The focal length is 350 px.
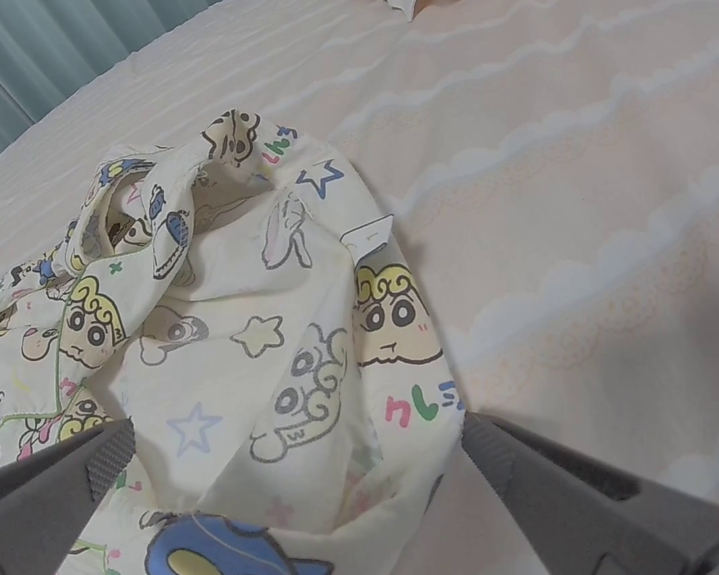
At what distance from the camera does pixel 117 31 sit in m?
0.926

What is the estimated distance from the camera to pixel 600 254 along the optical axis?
0.414 feet

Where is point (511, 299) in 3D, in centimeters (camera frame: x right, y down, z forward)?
(5.6, 0.5, 12.8)

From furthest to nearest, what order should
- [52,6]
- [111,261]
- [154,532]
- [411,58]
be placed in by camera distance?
[52,6] > [411,58] > [111,261] > [154,532]

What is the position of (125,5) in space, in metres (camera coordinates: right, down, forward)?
(-0.844, -1.068, 0.868)

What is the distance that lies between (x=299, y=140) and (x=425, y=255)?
0.091 m

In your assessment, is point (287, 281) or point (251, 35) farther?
point (251, 35)

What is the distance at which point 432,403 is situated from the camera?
108 mm

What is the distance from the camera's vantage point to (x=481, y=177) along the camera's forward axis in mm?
161

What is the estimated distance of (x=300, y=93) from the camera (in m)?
0.255

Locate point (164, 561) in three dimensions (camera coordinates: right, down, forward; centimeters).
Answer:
(-4.6, 7.2, 6.8)

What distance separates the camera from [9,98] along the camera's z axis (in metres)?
0.878

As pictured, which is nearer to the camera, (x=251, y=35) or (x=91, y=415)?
(x=91, y=415)

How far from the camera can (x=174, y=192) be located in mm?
144

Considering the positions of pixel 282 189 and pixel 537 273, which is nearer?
pixel 537 273

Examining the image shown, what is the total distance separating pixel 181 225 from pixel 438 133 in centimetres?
14.5

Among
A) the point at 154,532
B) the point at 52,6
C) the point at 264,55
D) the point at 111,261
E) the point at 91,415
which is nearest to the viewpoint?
the point at 154,532

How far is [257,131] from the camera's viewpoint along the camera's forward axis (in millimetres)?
167

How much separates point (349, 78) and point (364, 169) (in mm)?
115

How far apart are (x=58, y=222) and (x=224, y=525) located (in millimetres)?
365

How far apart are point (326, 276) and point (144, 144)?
0.308 metres

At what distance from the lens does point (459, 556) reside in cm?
9.0

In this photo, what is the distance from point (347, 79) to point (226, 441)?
0.256 meters
